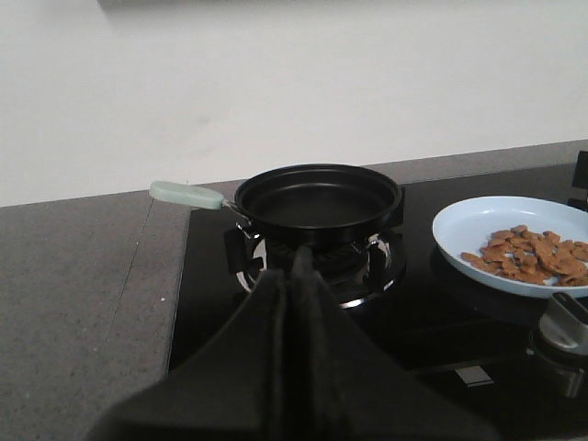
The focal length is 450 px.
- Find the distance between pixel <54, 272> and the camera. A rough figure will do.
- roughly 516 mm
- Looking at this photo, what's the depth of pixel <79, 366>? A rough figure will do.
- roughly 381 mm
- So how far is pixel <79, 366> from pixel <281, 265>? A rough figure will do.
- roughly 198 mm
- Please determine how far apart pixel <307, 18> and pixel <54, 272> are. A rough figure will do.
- roughly 460 mm
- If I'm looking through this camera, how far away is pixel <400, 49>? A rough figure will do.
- roughly 677 mm
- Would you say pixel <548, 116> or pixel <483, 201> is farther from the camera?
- pixel <548, 116>
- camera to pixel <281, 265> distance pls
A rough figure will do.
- roughly 459 mm
